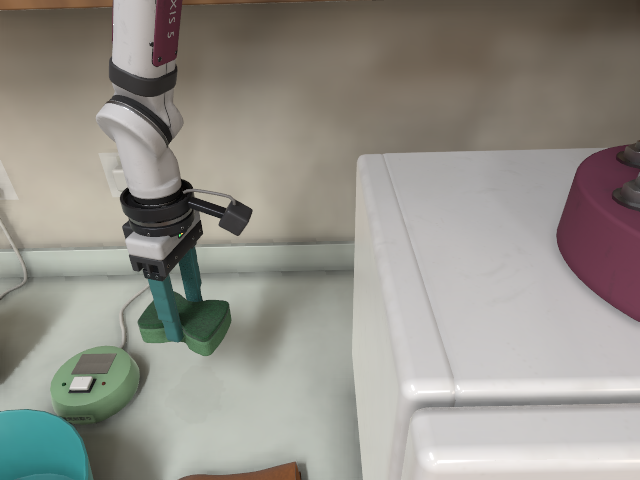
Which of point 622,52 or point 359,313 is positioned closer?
point 359,313

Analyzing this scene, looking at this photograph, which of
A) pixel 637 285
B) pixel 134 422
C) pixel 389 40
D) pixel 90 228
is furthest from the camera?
pixel 90 228

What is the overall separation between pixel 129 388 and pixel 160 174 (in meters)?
0.334

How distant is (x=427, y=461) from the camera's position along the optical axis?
0.175 metres

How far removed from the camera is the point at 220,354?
658 millimetres

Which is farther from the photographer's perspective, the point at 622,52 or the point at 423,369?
the point at 622,52

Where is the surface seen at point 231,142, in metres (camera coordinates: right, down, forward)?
(-0.140, -0.154, 0.691)

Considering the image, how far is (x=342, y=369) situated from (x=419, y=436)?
45.8cm

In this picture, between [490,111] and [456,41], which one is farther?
[490,111]

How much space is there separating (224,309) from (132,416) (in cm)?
20.1

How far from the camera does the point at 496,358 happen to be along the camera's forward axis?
8.30 inches

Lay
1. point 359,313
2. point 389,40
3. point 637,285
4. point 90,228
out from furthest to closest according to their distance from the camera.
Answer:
point 90,228 > point 389,40 > point 359,313 > point 637,285

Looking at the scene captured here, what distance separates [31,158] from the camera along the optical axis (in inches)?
27.70

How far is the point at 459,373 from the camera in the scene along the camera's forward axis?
204 mm

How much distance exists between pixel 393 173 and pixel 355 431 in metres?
0.342

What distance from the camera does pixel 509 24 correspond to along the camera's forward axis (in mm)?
599

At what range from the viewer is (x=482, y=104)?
660 millimetres

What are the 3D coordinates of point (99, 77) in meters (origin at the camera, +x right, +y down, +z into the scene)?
(-0.319, -0.235, 0.634)

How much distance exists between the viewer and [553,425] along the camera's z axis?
0.183 metres

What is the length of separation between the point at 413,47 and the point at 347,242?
1.103 feet

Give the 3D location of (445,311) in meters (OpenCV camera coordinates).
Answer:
(0.068, 0.039, 0.238)

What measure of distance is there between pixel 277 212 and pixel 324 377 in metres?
0.293

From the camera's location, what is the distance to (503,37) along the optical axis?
0.608 m
